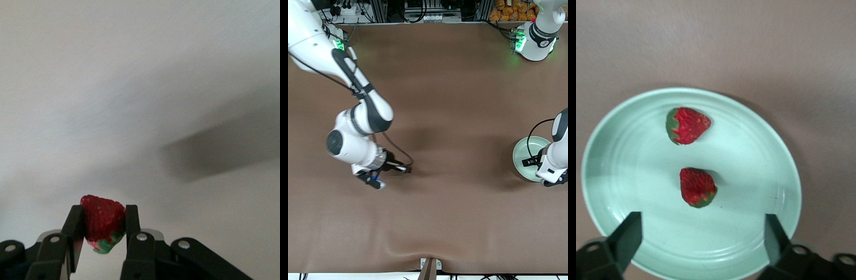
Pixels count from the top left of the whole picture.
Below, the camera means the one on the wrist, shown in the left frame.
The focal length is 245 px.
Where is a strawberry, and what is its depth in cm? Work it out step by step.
Position in the image: (102, 224)
Edges: (103, 198), (103, 254)
Span in pixels = 254 − 198 = 56 px
Physical span ≈ 3.3 cm
Distance = focal length × physical span ÷ span in pixels = 245 × 3.3 ÷ 56 = 14.4 cm
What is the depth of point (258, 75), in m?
0.155
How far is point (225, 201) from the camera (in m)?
0.192
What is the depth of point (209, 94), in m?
0.172
